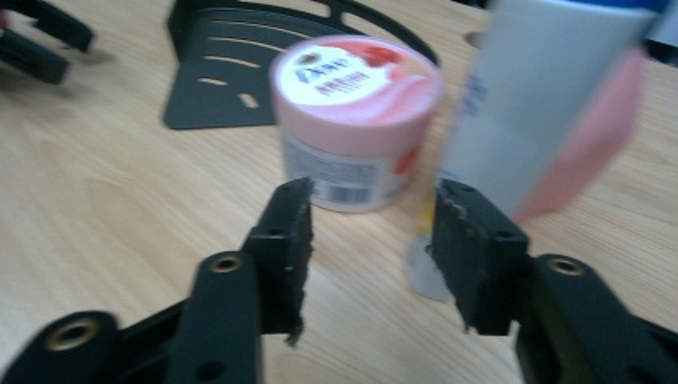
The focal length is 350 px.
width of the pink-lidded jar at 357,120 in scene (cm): 8.1
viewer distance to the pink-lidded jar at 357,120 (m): 0.170
